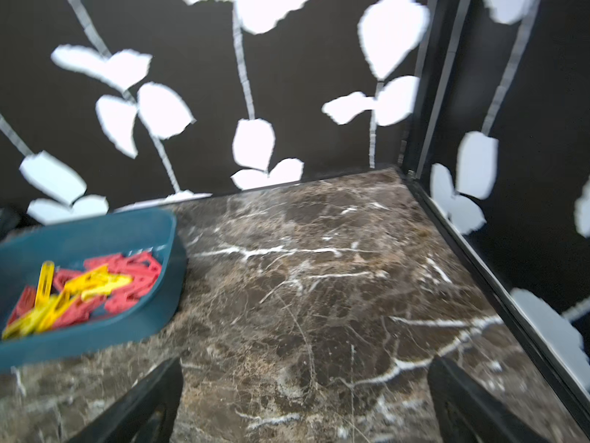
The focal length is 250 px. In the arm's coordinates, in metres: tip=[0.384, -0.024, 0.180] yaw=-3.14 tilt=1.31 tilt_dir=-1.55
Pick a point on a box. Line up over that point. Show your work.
Box: pixel (66, 345)
Where the gripper would land: below the image
Gap right in the image ≈ -0.263 m
Gap up in the image ≈ 0.079 m
Image right, in the arm's axes = (cos(yaw), sin(yaw)) = (cos(-3.14), sin(-3.14)) = (-1.000, -0.002)
Image up, in the arm's axes = (-sin(yaw), cos(yaw)) = (0.002, -1.000)
Move = gap right × image right + gap up × image up = -0.263 × (-1.000, -0.002) + 0.079 × (0.002, -1.000) = (0.263, -0.078) m
Goal = tip + move = (0.384, -0.024) + (0.263, -0.078) = (0.647, -0.102) m
Distance to move = √(0.263² + (-0.078)²) = 0.274 m
Lined up before moving (within 0.02 m)? 0.274 ≥ 0.02, so no
